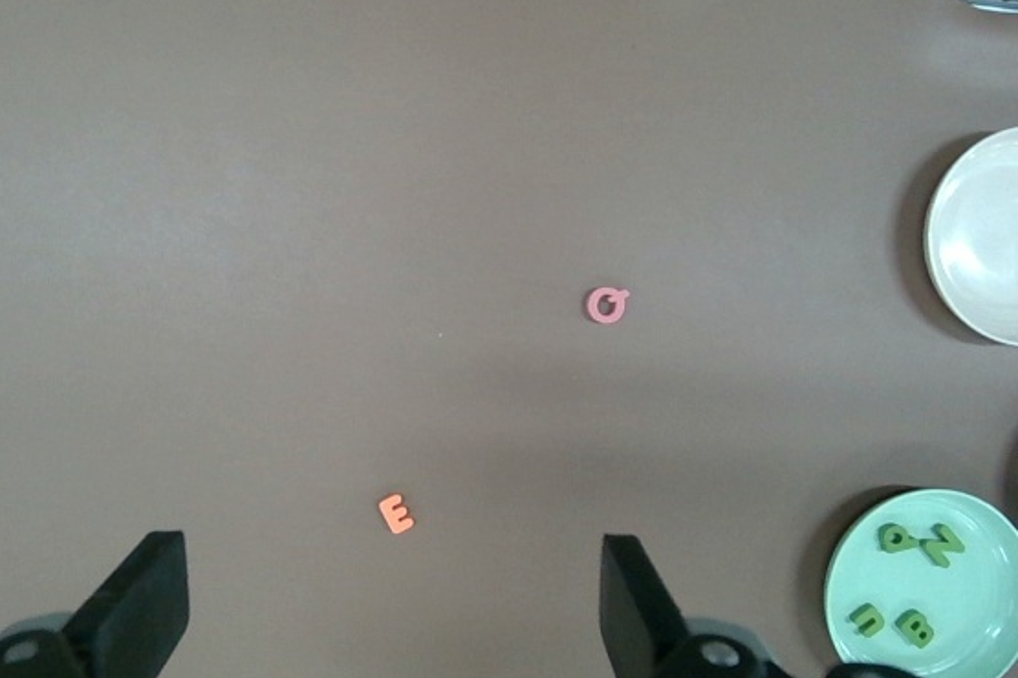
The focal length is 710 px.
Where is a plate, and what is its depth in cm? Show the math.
Pixel: (971, 229)
Edges: (971, 149), (971, 327)
Size in the image = 327 - 149 = 178 px
Physical size ≈ 16.2 cm
Distance = focal length × physical size / size in the image = 710 × 16.2 / 178 = 64.6 cm
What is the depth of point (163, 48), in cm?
60.6
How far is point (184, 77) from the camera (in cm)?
60.7
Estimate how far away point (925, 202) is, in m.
0.656
